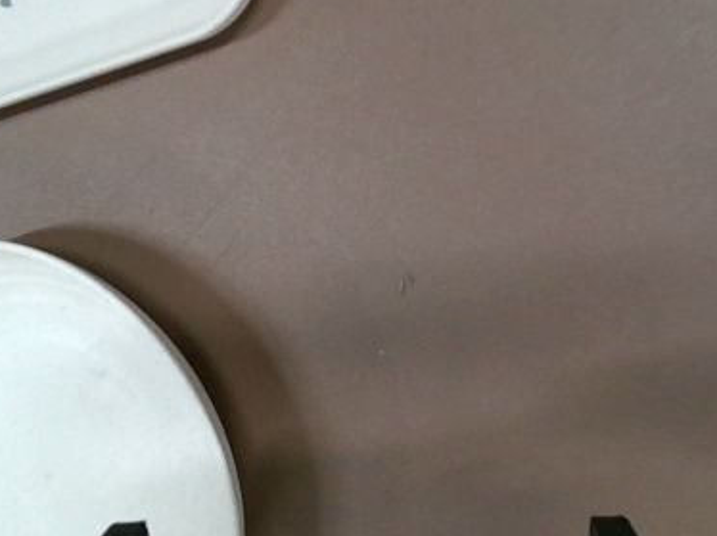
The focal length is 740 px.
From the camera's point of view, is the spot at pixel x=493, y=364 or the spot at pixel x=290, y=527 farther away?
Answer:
The spot at pixel x=290, y=527
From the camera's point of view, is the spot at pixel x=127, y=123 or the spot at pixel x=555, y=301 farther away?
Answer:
The spot at pixel x=127, y=123
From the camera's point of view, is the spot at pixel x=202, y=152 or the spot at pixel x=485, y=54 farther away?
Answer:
The spot at pixel x=202, y=152
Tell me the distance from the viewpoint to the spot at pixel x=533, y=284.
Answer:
Roughly 230 mm
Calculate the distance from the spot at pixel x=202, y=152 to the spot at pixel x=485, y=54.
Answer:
Roughly 105 mm
